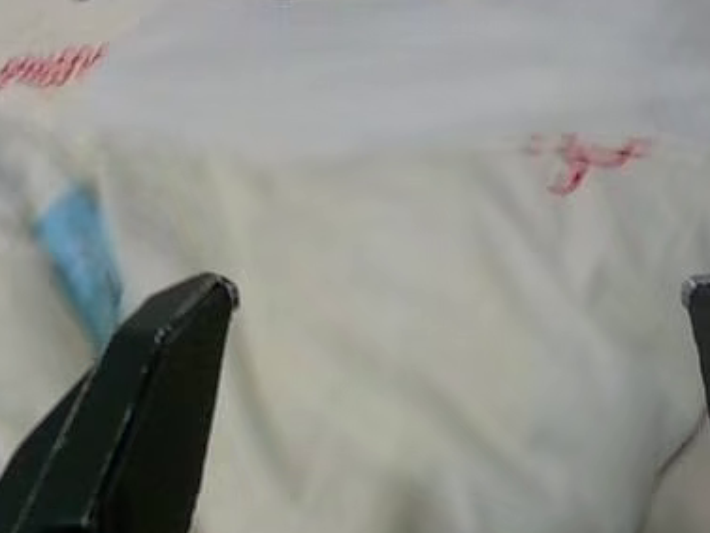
How far off is the point at (x=635, y=232) from whoever took this picture?

277 mm

camera to the point at (x=64, y=509) distance pls

71 mm

Measure the straight-line distance from the point at (x=366, y=164) to the point at (x=515, y=522).

165 mm

